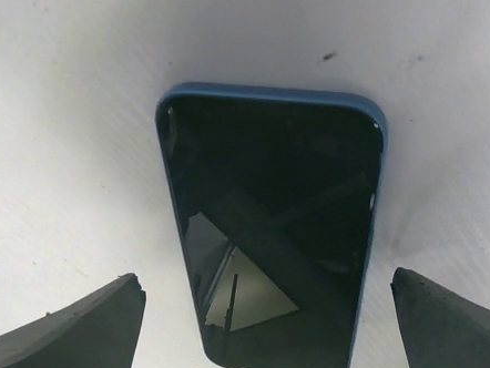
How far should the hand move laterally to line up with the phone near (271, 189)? Right 0.001m
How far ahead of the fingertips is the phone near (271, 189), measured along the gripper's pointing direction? 0.019m
